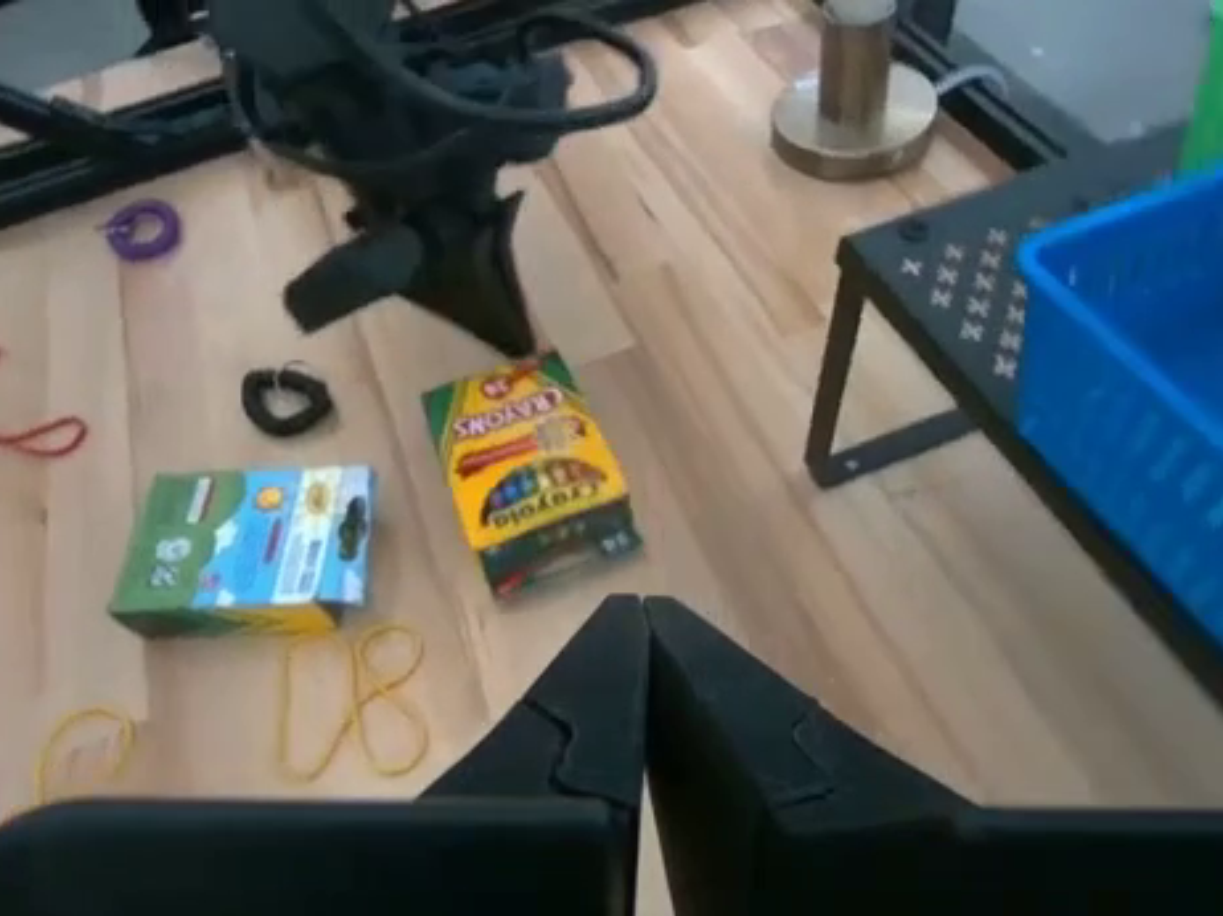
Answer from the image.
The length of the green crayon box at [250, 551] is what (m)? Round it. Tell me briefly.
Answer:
Somewhere around 0.11 m.
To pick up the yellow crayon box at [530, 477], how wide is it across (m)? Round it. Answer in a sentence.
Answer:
That'd be about 0.07 m.
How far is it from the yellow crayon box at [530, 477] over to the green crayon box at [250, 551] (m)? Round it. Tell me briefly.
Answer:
Somewhere around 0.13 m.
